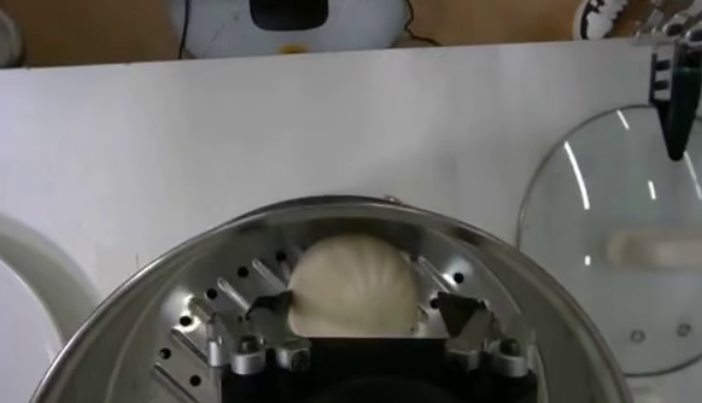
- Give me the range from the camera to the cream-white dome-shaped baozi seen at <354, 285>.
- The range from the camera to the cream-white dome-shaped baozi seen at <354, 285> is 8.5 inches.
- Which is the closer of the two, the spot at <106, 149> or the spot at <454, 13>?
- In the comparison between the spot at <106, 149> and the spot at <454, 13>, the closer to the camera is the spot at <106, 149>.
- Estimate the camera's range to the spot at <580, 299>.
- The distance from the camera to the spot at <580, 299> is 16.2 inches.
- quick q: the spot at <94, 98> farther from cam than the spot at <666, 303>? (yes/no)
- no
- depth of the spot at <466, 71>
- The spot at <466, 71> lies at roughly 15.9 inches from the camera.
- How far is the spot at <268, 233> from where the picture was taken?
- The camera is separated from the spot at <268, 233> by 9.0 inches.
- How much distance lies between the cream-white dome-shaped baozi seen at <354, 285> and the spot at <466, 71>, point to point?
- The distance of the cream-white dome-shaped baozi seen at <354, 285> from the spot at <466, 71> is about 11.2 inches.
